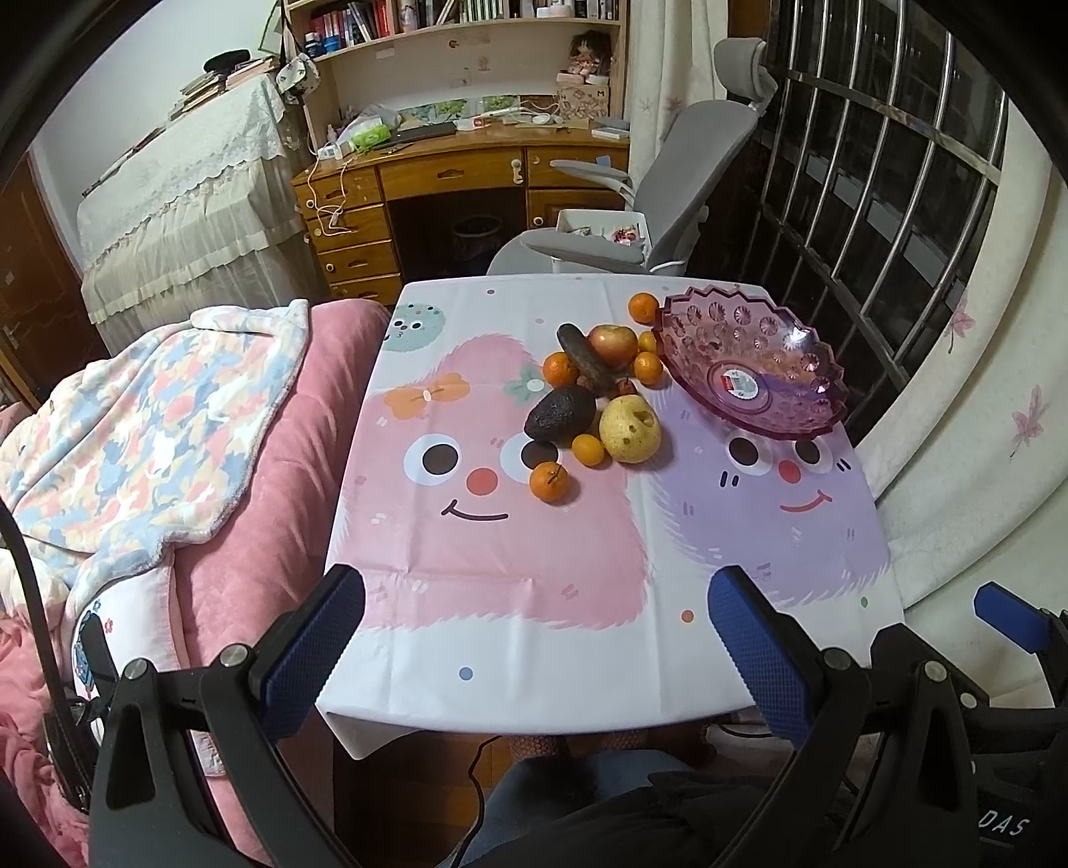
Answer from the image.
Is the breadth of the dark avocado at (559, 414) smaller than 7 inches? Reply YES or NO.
YES
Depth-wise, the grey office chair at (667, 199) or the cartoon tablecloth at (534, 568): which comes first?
cartoon tablecloth
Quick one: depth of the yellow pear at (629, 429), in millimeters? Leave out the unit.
405
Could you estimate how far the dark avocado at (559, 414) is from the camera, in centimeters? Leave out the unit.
43.1
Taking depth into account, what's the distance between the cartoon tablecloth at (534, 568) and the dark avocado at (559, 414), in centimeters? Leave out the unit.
16.0
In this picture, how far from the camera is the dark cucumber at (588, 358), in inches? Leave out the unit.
18.1
